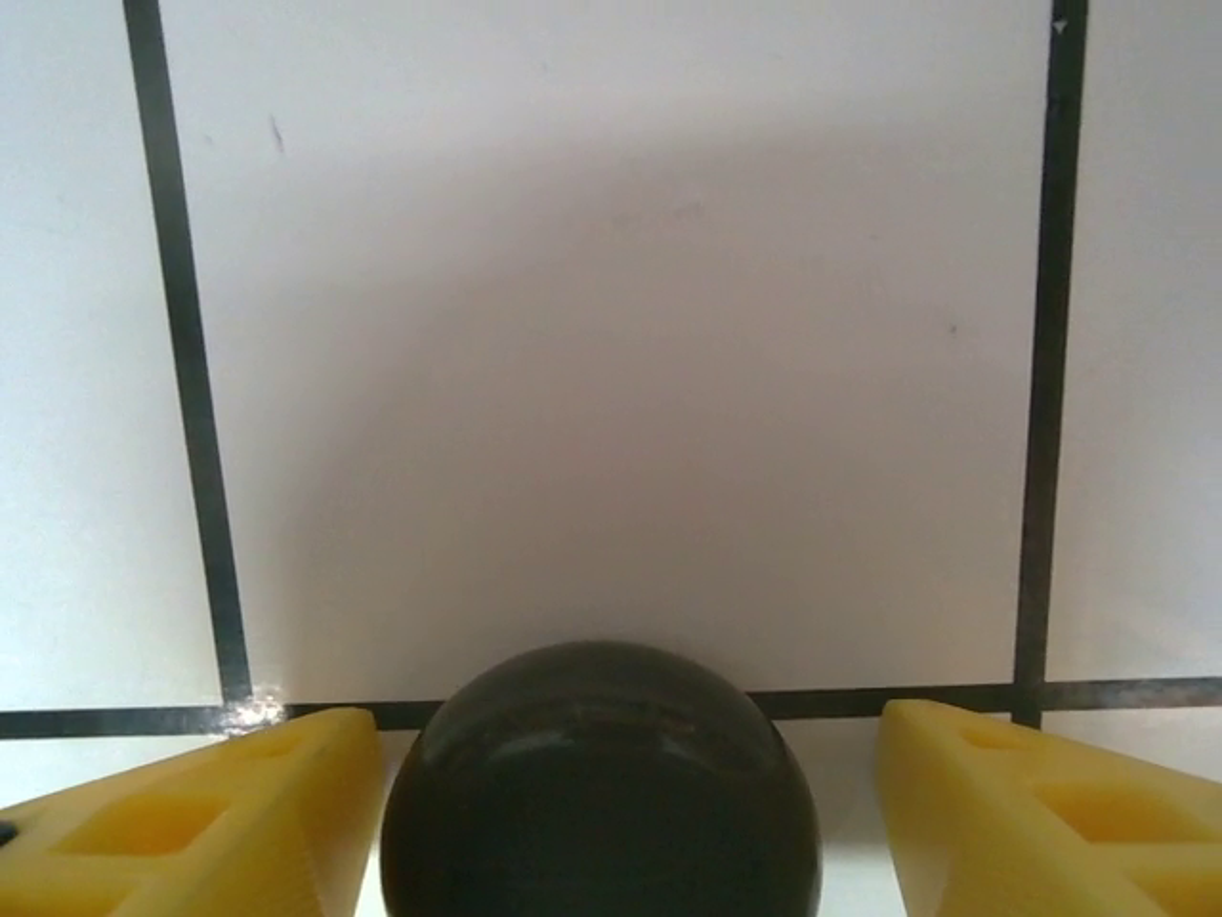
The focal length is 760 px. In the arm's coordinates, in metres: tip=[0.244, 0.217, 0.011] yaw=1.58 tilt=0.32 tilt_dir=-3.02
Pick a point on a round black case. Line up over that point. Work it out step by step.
Round black case: pixel (602, 784)
Going straight down, the gripper lands at: (627, 744)
Offset right in the image: about -0.003 m
Offset up in the image: about 0.005 m, after correcting for the viewing angle (in raw pixels, the point is below the landing spot)
Image right, in the arm's axes = (cos(yaw), sin(yaw)) = (cos(1.58), sin(1.58)) = (-0.009, 1.000)
Image up, in the arm's axes = (-sin(yaw), cos(yaw)) = (-1.000, -0.009)
Move = offset right * image right + offset up * image up = -0.003 * (-0.009, 1.000) + 0.005 * (-1.000, -0.009) = (-0.005, -0.003) m
New position = tip + move = (0.244, 0.217) + (-0.005, -0.003) = (0.239, 0.214) m
Length of the move = sqrt((-0.005)^2 + (-0.003)^2) = 0.006 m
Lined up to begin with (within 0.02 m)? 0.006 < 0.02, so yes
